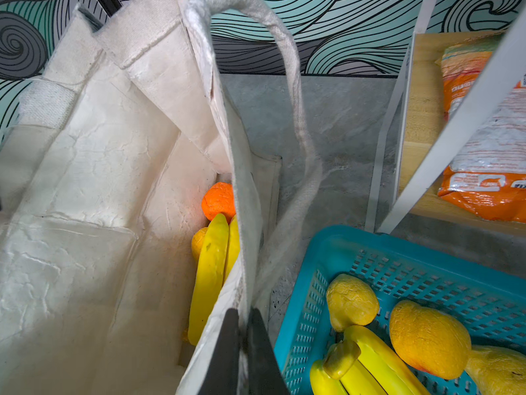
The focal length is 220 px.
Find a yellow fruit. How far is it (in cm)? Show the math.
Position in the image: (430, 339)
Edges: (418, 369), (438, 311)
Size in pixels = √((438 − 418)² + (369 − 311)²) = 61 px
Actual size ≈ 5.8 cm
Distance = focal length × actual size / size in pixels = 220 × 5.8 / 61 = 20.9 cm
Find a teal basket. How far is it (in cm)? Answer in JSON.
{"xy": [499, 304], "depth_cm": 19.7}
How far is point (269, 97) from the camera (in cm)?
49.1
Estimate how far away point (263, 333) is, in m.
0.08
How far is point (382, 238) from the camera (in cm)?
22.3
